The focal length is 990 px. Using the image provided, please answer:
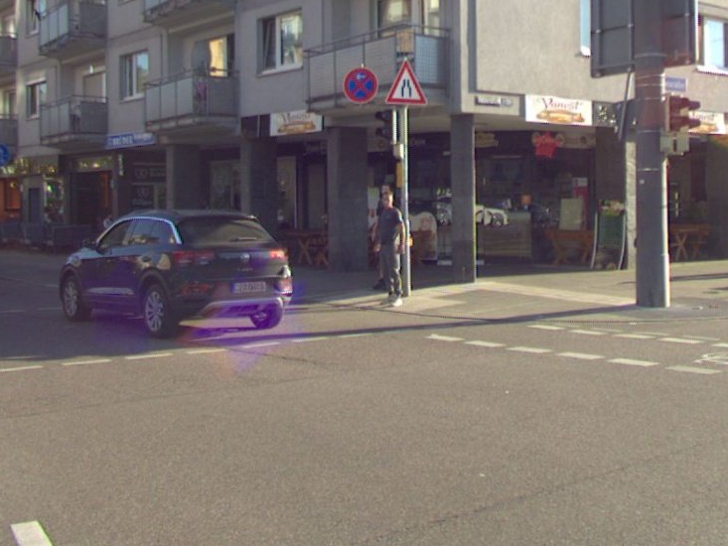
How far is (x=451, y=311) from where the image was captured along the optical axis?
620 inches

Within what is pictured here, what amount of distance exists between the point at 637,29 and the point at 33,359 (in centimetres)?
978

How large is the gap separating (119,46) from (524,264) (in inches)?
543

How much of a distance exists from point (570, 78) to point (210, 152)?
39.6 ft

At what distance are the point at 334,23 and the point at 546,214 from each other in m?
10.0

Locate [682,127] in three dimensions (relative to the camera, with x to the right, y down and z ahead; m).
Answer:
(4.75, -2.10, 14.53)

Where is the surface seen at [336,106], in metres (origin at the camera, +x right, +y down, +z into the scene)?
(-0.54, -3.21, 19.45)

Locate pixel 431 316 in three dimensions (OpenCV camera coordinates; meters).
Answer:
(1.03, 0.64, 15.21)

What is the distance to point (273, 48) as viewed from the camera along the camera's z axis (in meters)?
22.7

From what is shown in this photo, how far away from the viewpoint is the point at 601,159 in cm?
2163

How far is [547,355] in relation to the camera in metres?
10.8

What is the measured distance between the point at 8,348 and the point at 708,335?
8602 mm

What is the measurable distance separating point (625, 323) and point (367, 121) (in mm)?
8000

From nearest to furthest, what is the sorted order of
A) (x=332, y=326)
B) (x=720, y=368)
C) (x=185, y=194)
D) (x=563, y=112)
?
(x=720, y=368) → (x=332, y=326) → (x=563, y=112) → (x=185, y=194)

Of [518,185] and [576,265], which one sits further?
[518,185]

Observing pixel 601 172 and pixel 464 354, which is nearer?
pixel 464 354

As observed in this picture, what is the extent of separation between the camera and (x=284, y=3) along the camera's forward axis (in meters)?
22.0

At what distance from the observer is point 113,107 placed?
28998 millimetres

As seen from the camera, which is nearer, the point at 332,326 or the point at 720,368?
the point at 720,368

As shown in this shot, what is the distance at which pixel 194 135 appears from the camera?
80.8 feet

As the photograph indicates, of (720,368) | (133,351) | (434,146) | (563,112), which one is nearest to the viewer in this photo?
(720,368)

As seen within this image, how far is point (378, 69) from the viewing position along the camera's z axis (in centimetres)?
1809

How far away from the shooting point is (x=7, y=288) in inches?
893
